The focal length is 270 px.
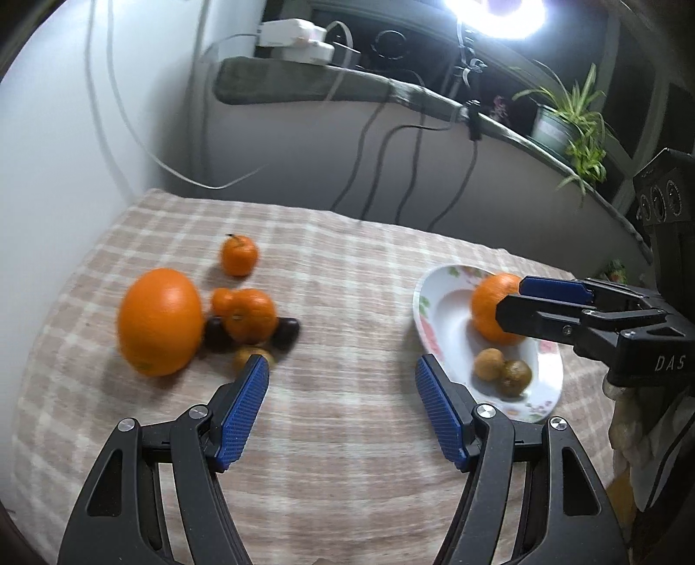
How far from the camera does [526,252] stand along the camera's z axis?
545 mm

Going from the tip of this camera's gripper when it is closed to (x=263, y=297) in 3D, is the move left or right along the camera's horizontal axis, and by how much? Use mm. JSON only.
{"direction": "left", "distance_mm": 54}

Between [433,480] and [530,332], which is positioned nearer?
[530,332]

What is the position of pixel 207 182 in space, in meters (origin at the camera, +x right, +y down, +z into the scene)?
(-0.262, -0.206, 0.444)

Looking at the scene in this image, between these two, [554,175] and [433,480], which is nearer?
[433,480]

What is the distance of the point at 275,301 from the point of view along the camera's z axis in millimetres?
222

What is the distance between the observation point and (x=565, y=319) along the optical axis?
8.4cm

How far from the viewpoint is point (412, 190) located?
1.511 feet

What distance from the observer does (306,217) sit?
0.316m

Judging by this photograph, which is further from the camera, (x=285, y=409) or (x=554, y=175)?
(x=554, y=175)

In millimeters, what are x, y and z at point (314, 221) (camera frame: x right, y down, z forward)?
(-33, -81, 314)

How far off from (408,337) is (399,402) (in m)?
0.063

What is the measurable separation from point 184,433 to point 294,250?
225 mm

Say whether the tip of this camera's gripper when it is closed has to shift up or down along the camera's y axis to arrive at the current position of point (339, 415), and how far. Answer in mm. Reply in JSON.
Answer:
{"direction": "down", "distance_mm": 50}

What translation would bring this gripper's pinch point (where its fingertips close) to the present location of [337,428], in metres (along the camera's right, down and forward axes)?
(-0.003, 0.057, 0.027)

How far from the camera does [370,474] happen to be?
5.44 inches

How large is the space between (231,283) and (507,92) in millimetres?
1319

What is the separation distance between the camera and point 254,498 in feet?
0.370

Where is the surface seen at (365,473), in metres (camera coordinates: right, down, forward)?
(0.015, 0.116, 0.139)

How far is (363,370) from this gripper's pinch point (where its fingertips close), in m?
0.072

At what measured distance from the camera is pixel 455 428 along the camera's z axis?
0.226ft

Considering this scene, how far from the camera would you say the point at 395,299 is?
0.843 ft

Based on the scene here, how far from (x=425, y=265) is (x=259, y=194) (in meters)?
0.333

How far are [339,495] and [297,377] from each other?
8.7 cm

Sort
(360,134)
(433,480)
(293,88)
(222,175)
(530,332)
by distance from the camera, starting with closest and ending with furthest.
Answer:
(530,332) → (433,480) → (293,88) → (360,134) → (222,175)

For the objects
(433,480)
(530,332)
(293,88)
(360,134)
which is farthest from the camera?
(360,134)

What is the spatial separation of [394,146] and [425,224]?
17.2cm
